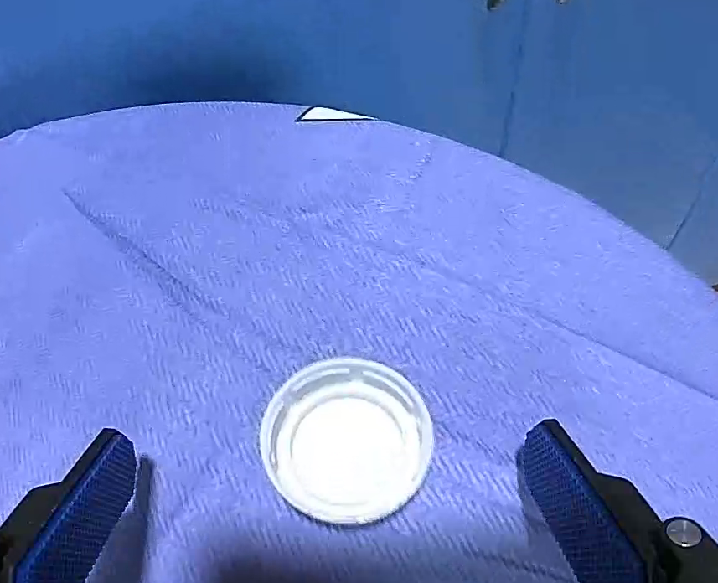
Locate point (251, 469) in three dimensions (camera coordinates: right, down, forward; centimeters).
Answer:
(-2.6, 4.5, 12.2)

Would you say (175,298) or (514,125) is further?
(514,125)

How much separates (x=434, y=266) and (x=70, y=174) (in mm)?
150

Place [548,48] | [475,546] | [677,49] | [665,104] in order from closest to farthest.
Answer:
[475,546], [548,48], [677,49], [665,104]

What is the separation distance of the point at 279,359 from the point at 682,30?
0.428 meters

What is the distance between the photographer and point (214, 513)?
11.5 centimetres

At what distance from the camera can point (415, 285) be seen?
0.154 meters

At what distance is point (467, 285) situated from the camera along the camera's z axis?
15.4 cm

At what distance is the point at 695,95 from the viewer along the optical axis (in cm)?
40.5

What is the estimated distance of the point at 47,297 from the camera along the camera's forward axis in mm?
151

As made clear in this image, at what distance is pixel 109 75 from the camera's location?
23.7 cm

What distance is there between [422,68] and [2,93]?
9.90 inches

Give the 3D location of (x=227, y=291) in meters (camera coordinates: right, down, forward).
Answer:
(-0.040, 0.000, 0.152)

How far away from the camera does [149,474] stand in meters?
0.120

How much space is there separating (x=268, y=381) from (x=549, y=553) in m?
0.086

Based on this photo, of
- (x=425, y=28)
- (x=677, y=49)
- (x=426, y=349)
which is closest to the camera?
(x=426, y=349)

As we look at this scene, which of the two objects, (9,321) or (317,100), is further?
(317,100)

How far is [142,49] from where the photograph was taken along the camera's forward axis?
0.760 ft

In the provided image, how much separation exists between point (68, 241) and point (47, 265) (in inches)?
0.48

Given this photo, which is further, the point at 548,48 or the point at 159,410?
the point at 548,48

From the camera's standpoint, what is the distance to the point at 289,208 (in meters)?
0.171

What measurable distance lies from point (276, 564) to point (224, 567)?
0.50 inches

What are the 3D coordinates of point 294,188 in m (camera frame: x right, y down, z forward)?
(-0.022, -0.036, 0.177)
